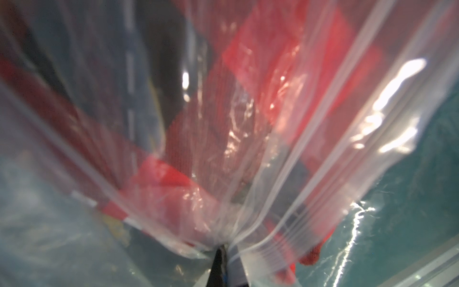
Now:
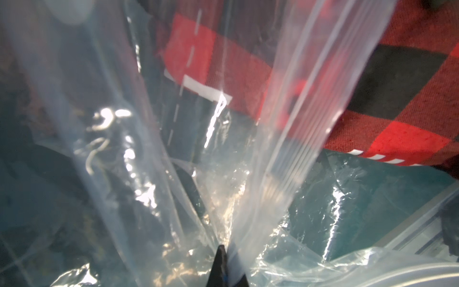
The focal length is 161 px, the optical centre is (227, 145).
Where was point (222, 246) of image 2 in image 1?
on the gripper
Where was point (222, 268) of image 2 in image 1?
on the gripper
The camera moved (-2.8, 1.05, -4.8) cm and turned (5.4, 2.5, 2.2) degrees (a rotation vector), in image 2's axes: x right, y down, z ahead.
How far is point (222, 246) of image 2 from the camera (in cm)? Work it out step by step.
Same point in image 1: it moves with the camera, so can't triangulate
Estimated depth ≈ 8.6 cm
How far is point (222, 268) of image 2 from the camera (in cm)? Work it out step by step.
Same point in image 1: it moves with the camera, so can't triangulate
Estimated depth ≈ 7.1 cm
